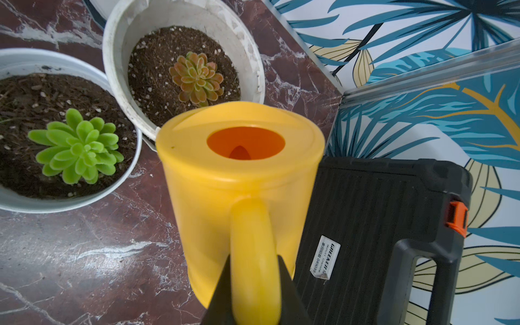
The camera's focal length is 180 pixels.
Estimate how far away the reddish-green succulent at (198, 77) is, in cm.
21.1
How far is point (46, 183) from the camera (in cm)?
17.5
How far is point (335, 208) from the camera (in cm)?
36.0
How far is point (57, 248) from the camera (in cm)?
24.8
